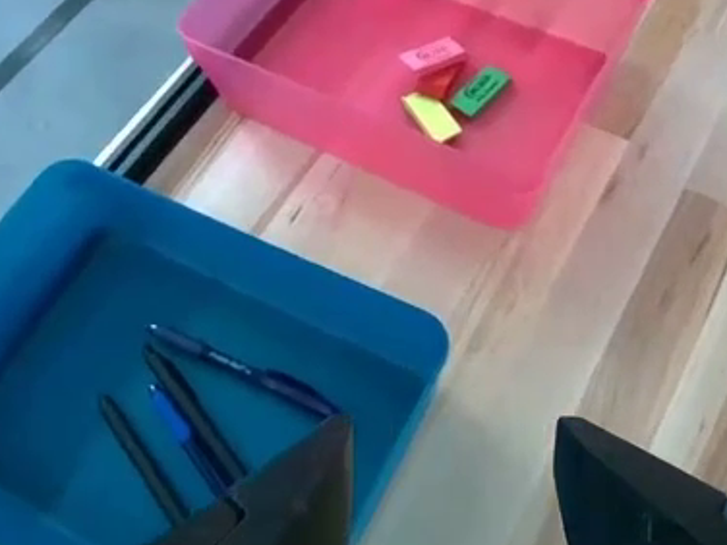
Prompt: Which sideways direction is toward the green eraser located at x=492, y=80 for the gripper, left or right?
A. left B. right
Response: B

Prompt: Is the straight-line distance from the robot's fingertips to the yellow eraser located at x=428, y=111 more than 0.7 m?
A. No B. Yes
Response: A

